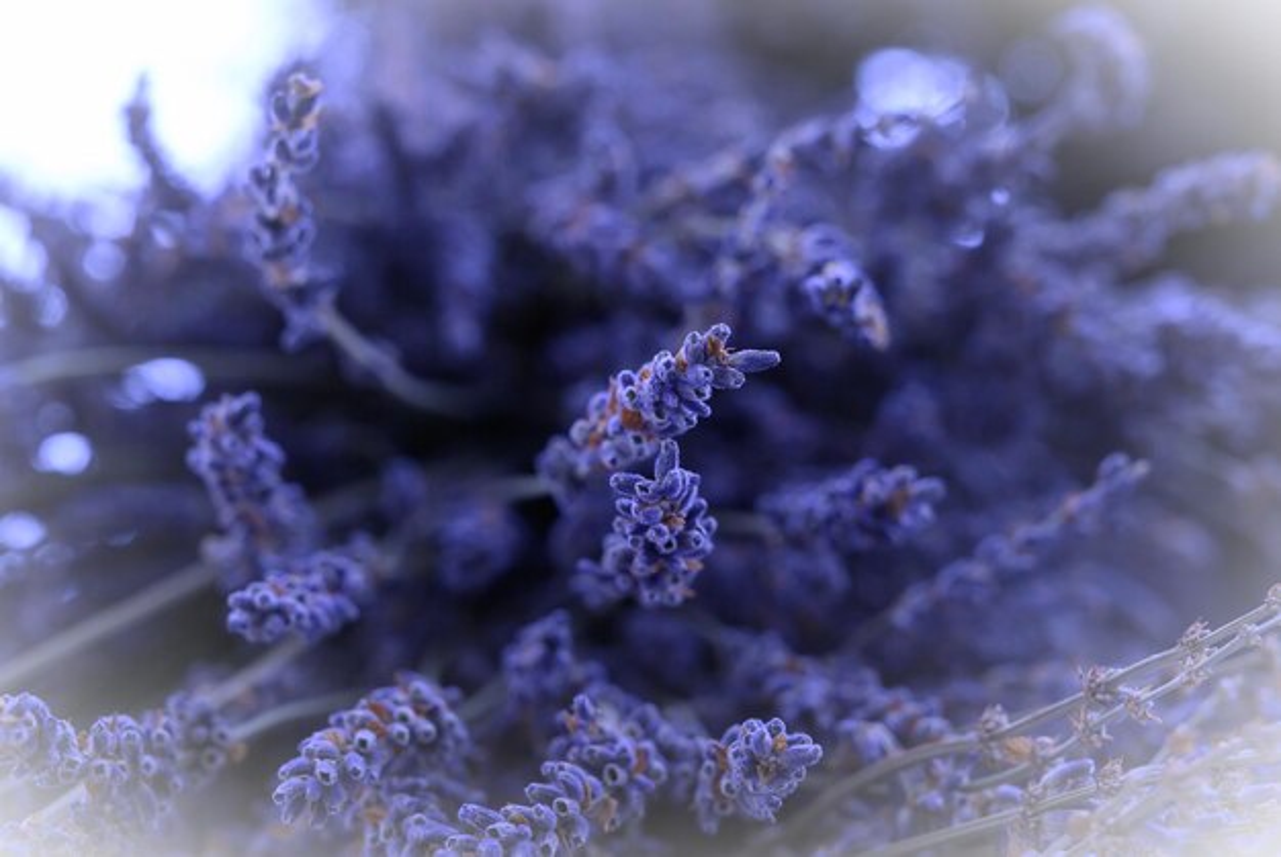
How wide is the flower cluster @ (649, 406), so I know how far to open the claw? 1.1 centimetres.
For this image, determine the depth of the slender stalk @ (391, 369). 37.2 centimetres.
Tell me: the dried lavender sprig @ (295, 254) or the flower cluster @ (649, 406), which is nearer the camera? The flower cluster.
